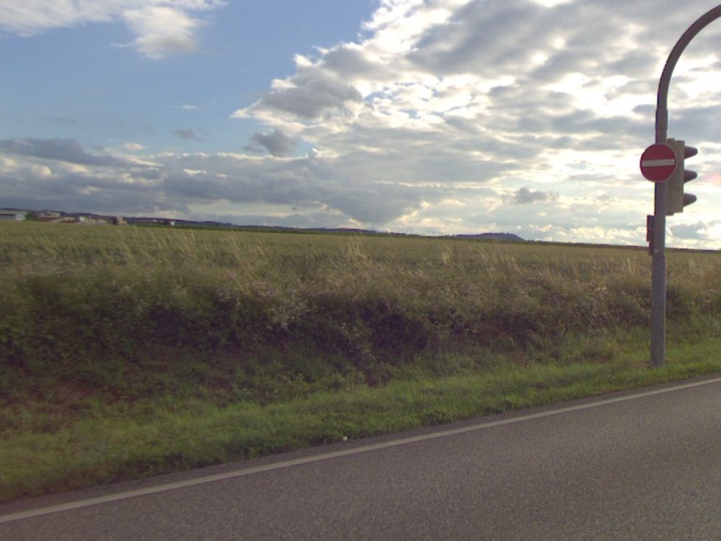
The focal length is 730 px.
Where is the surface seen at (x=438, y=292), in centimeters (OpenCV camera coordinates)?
(140, 38, 1287)

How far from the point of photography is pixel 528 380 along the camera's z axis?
932 cm

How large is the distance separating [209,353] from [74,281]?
1969mm

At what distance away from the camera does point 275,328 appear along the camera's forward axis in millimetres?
10851

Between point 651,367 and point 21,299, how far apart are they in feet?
27.4

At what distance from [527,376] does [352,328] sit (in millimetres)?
3049

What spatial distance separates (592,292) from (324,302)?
6.88 meters

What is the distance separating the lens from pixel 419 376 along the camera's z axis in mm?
10750

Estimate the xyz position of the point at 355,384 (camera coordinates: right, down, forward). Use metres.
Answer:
(-0.04, 1.50, 10.14)

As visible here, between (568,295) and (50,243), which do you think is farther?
(50,243)

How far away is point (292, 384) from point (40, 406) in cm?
291

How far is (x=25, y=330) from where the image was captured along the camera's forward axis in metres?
9.19

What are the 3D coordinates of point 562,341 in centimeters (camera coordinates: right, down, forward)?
(387, 130, 1366)

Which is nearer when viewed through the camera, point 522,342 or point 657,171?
point 657,171

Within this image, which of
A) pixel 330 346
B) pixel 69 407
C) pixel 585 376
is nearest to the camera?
pixel 69 407

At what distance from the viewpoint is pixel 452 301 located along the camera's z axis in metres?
12.6

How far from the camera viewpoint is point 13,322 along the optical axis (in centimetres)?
920

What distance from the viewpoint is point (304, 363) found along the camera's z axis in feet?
34.5

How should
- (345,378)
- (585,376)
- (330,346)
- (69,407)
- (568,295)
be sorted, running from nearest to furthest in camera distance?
(69,407) → (585,376) → (345,378) → (330,346) → (568,295)

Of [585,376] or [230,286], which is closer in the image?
[585,376]

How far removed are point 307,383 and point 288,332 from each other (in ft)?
3.65

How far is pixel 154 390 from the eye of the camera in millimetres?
9205

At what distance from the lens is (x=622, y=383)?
908 cm
